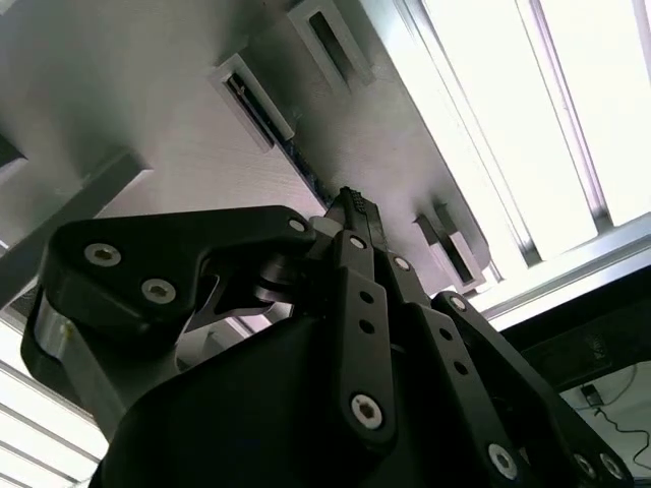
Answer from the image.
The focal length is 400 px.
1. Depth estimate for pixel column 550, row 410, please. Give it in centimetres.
9.0
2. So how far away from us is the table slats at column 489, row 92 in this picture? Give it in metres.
0.175
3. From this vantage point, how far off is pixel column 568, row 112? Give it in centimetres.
18.1
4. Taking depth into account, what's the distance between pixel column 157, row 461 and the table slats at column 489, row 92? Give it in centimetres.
18.1
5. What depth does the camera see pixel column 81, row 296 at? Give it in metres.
0.071
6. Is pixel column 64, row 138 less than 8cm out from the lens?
no
